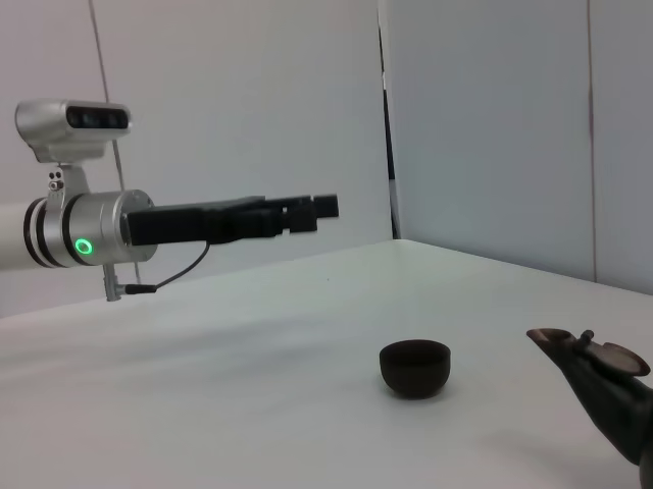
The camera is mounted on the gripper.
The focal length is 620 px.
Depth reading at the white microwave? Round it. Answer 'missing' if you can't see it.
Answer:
missing
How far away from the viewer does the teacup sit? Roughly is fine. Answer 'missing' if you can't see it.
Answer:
427 mm
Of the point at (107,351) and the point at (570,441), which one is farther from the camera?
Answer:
The point at (107,351)
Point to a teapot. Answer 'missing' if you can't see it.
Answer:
missing
